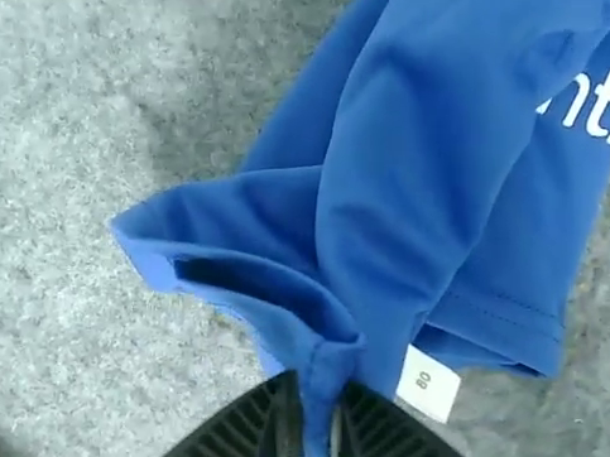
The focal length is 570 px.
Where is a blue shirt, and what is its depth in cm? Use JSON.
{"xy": [450, 177], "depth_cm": 14.3}
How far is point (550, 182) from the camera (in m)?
0.171
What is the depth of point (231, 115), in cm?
18.5
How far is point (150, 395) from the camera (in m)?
0.217
